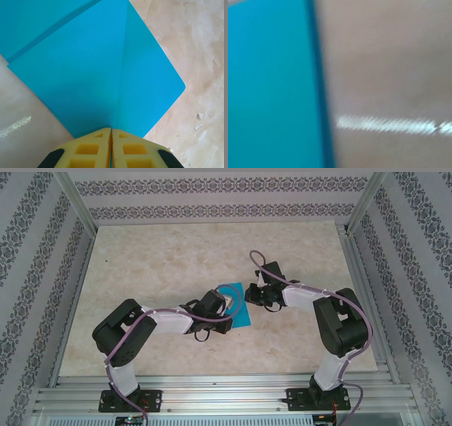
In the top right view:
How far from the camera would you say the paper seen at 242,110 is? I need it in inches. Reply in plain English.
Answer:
In this image, the depth of the paper seen at 242,110 is roughly 5.3 in.
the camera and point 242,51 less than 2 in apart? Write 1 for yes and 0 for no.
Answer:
0
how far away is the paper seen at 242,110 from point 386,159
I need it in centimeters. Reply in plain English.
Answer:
In the real scene, point 386,159 and the paper seen at 242,110 are separated by 6.8 cm, point to point.
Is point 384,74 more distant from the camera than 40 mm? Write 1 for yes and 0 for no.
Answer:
1
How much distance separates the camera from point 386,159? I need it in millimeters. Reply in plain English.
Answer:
The distance between the lens and point 386,159 is 108 mm.
